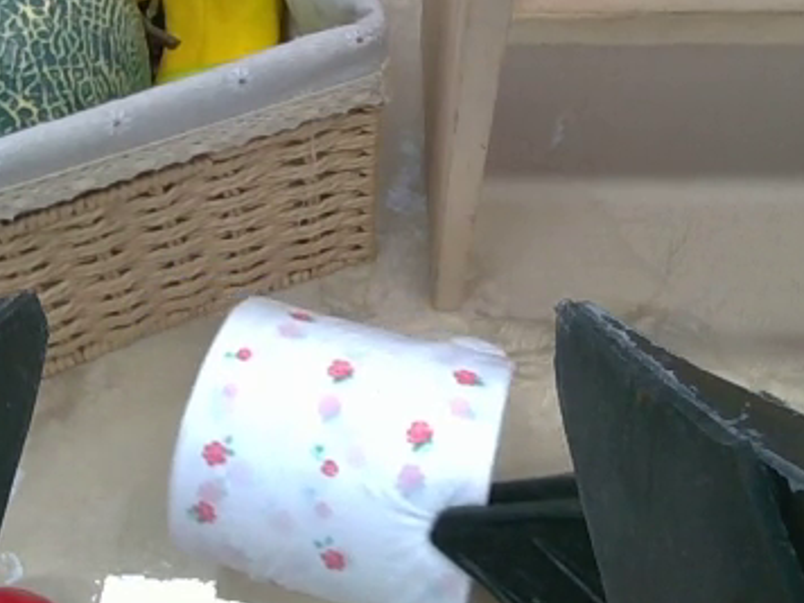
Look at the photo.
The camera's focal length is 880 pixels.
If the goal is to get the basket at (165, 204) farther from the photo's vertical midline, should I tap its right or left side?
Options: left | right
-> right
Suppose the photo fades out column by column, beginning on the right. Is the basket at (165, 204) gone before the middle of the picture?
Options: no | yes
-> no
